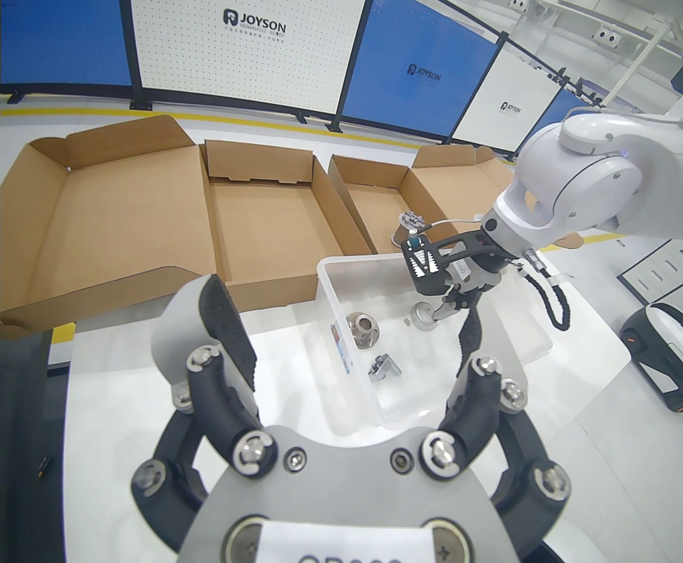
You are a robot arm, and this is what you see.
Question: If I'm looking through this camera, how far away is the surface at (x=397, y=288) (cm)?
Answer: 44.5 cm

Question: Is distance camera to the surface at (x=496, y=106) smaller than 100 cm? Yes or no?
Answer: no

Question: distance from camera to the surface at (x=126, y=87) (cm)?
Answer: 149.1 cm

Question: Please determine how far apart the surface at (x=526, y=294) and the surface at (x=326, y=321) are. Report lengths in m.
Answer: 0.488 m

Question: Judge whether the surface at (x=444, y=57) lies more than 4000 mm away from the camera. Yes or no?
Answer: no

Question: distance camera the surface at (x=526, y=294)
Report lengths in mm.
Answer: 552 mm

